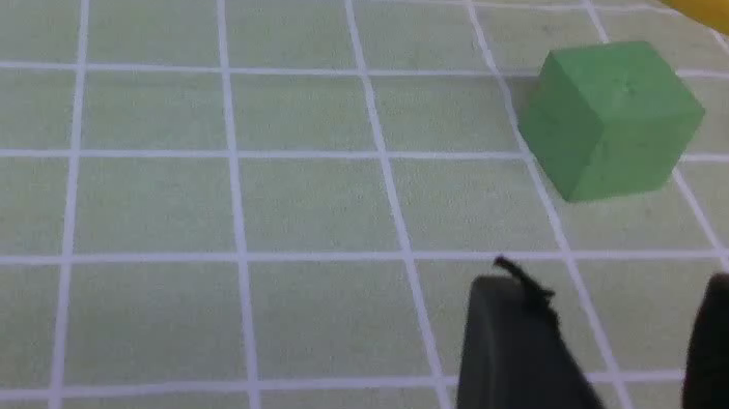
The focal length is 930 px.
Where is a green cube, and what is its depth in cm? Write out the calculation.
Location: (613, 113)
Opposite edges: (601, 44), (623, 195)
Apparent span = sqrt((623 - 601)^2 + (195 - 44)^2) = 153 px
True span: about 4.7 cm
Distance = focal length * true span / apparent span = 930 * 4.7 / 153 = 28.6 cm
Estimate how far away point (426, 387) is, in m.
0.238
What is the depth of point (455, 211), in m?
0.281
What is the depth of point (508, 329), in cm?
9.6
